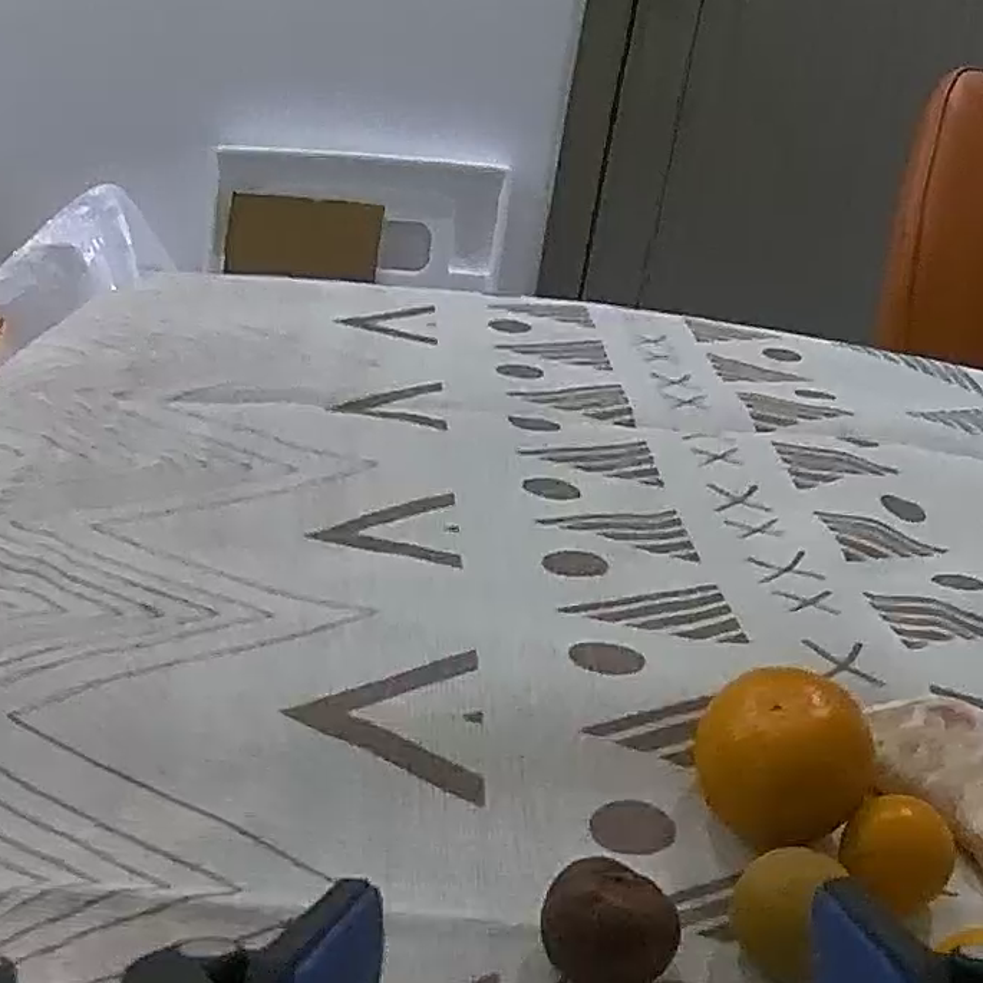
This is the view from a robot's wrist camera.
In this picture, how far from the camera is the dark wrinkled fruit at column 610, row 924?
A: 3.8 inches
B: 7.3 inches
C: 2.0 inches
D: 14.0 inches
B

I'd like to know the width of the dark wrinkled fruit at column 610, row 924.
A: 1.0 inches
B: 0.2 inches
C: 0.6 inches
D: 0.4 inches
A

